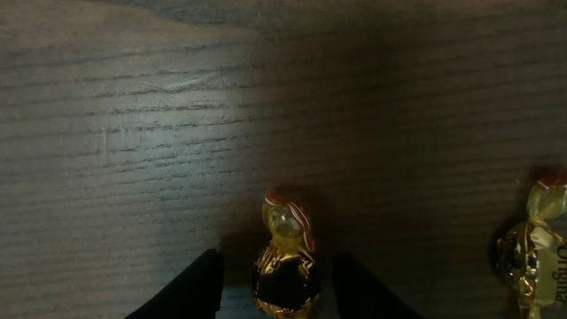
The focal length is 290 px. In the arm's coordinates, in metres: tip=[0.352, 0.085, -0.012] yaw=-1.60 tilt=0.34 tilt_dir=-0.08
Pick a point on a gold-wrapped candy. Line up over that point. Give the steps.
Gold-wrapped candy: pixel (532, 252)
Where the gripper would land: (282, 251)
Error right in the image ~ 0.078 m
Error up in the image ~ 0.005 m
Image right, in the arm's axes = (cos(yaw), sin(yaw)) = (cos(-1.60), sin(-1.60)) = (-0.029, -1.000)
Image up, in the arm's axes = (-sin(yaw), cos(yaw)) = (1.000, -0.029)
Move = error right * image right + error up * image up = 0.078 * (-0.029, -1.000) + 0.005 * (1.000, -0.029) = (0.003, -0.078) m
New position = tip + move = (0.352, 0.085) + (0.003, -0.078) = (0.355, 0.007) m
Length of the move = sqrt(0.003**2 + (-0.078)**2) = 0.078 m
Lined up to begin with (within 0.02 m)? 0.078 >= 0.02, so no
